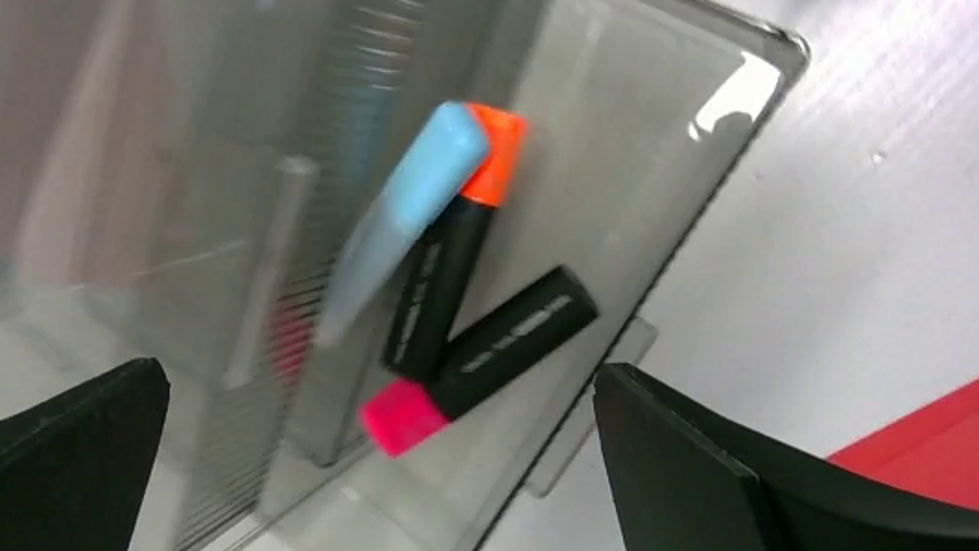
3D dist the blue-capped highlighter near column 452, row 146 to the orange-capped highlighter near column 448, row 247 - 1.6 in.
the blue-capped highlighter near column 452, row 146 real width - 0.8 in.
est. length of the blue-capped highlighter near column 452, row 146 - 3.3 in.
